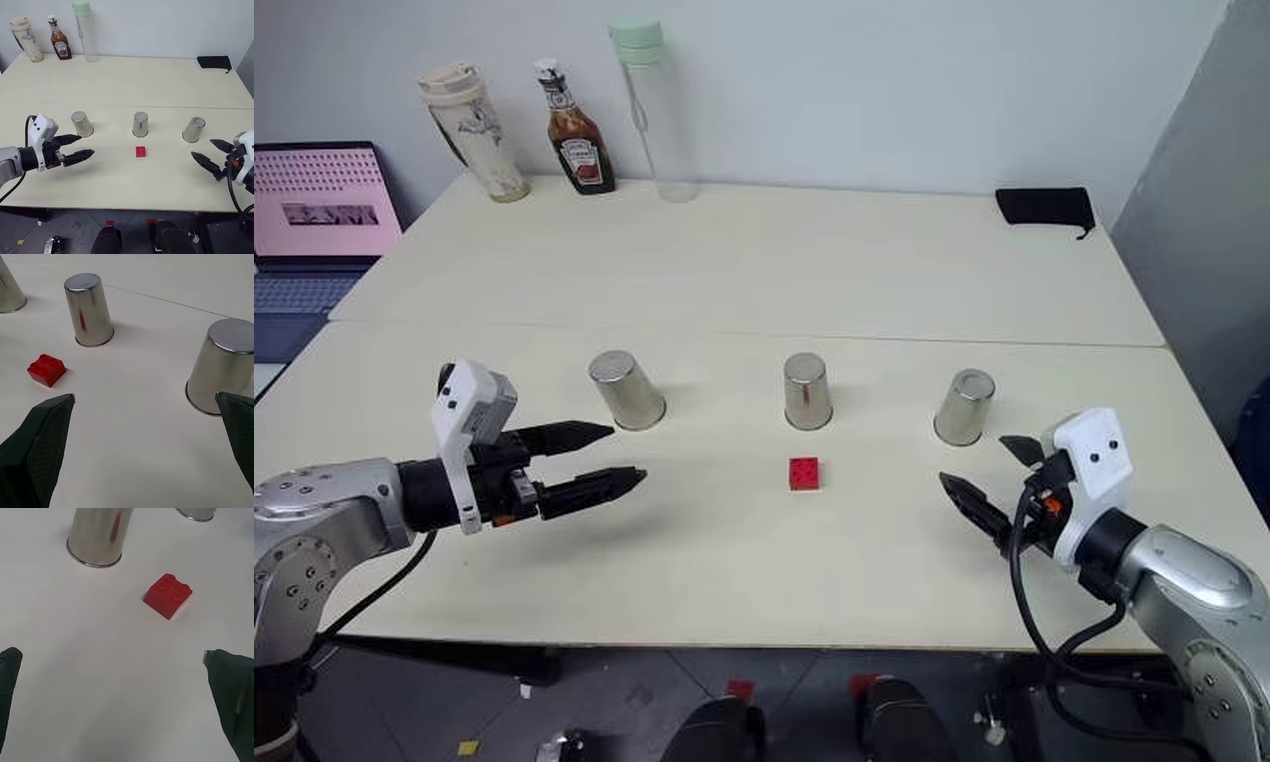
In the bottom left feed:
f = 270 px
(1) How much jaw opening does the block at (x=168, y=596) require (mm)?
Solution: Approximately 32 mm
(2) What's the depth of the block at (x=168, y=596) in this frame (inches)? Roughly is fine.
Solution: Approximately 10 in
